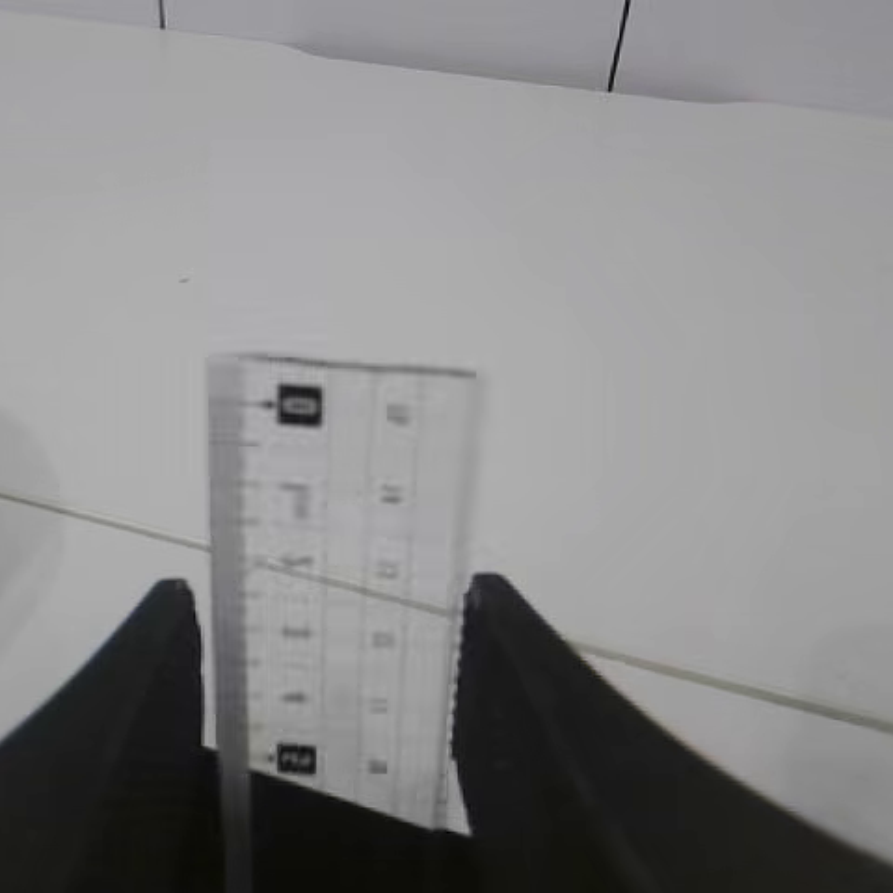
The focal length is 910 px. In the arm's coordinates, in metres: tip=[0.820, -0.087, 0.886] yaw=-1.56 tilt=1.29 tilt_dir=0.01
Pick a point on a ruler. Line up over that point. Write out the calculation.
Ruler: pixel (341, 460)
Going straight down, the gripper lands at: (322, 603)
Offset right in the image ~ 0.001 m
Offset up in the image ~ 0.001 m
Image right, in the arm's axes = (cos(yaw), sin(yaw)) = (cos(-1.56), sin(-1.56)) = (0.011, -1.000)
Image up, in the arm's axes = (-sin(yaw), cos(yaw)) = (1.000, 0.011)
Move = offset right * image right + offset up * image up = 0.001 * (0.011, -1.000) + 0.001 * (1.000, 0.011) = (0.001, -0.001) m
New position = tip + move = (0.820, -0.087) + (0.001, -0.001) = (0.821, -0.088) m
Distance to move = sqrt(0.001**2 + (-0.001)**2) = 0.001 m
Lined up before the move (within 0.02 m)? 0.001 < 0.02, so yes
